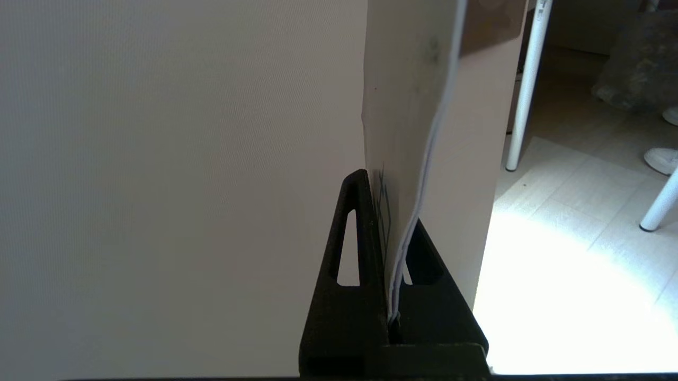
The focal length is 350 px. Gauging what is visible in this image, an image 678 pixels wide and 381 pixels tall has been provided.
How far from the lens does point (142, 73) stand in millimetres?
201

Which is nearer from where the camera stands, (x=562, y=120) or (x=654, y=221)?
(x=654, y=221)

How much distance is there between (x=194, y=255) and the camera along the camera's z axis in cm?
29.9

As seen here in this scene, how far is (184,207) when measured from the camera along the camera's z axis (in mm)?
266

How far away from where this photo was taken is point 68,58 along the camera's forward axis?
0.181 metres

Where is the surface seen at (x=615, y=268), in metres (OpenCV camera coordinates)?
(0.849, 0.211, 1.050)

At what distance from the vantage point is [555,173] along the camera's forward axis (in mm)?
1356

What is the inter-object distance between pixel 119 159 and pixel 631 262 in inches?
53.26

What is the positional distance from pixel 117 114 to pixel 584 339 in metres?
1.155

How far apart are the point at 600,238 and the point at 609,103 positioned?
0.840 m

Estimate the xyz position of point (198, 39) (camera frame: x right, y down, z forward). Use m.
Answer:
(-0.084, -0.096, 0.205)

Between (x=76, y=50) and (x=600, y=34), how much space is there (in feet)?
8.033

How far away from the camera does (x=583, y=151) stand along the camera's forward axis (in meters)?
1.418

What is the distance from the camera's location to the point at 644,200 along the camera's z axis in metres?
1.201

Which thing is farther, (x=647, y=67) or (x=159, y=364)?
(x=647, y=67)

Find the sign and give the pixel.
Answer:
(418, 133)

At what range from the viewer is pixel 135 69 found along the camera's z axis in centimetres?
19.8

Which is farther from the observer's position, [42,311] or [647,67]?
[647,67]
